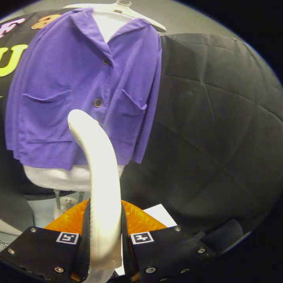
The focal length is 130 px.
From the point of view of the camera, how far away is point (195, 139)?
1.848ft

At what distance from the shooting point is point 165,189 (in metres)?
0.650

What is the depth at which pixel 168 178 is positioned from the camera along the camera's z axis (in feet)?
2.137

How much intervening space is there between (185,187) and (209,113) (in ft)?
1.305

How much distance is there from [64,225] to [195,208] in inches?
24.02

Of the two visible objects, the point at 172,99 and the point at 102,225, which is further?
the point at 172,99

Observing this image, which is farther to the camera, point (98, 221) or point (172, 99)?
point (172, 99)

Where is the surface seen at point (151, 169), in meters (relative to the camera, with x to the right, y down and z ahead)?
(0.067, 0.181, 0.746)

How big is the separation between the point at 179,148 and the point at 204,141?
0.147 metres

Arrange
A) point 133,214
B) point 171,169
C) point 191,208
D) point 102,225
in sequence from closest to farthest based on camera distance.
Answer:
point 102,225 < point 133,214 < point 191,208 < point 171,169

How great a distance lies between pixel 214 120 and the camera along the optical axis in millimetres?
494

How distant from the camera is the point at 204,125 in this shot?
0.535 meters

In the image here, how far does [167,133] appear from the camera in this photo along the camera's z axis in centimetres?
69.3

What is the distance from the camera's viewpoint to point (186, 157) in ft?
1.935

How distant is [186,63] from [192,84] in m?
0.160

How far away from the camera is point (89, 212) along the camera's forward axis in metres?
0.096

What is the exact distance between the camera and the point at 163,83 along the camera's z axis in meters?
0.710

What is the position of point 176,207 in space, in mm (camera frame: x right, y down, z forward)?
(206, 377, 574)

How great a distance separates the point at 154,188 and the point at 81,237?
2.285 feet

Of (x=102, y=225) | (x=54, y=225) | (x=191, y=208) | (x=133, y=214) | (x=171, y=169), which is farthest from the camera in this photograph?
(x=171, y=169)

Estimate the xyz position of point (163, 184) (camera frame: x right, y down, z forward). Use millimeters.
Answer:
(128, 261, 668)

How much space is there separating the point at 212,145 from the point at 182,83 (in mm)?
395
